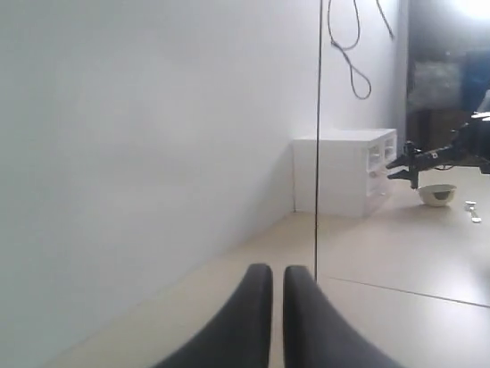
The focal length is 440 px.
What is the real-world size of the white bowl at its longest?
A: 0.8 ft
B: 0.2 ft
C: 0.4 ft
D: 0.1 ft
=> C
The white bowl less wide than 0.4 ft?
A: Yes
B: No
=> A
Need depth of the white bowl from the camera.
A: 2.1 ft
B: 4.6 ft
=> B
